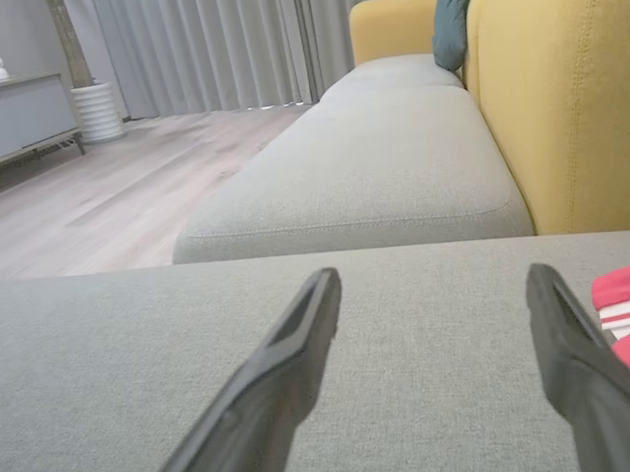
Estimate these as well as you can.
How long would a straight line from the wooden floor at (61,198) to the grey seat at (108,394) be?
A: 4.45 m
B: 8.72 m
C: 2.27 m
C
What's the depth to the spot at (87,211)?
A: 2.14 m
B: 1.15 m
A
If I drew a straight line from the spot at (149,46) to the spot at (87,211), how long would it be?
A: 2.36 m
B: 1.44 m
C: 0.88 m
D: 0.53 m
A
